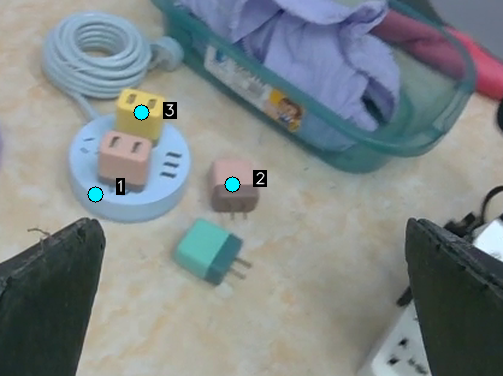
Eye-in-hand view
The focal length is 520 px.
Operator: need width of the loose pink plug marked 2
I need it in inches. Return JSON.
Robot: {"result_in": 1.8}
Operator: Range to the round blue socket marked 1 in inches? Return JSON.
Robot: {"result_in": 17.3}
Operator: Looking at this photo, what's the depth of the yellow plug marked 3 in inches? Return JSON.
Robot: {"result_in": 17.7}
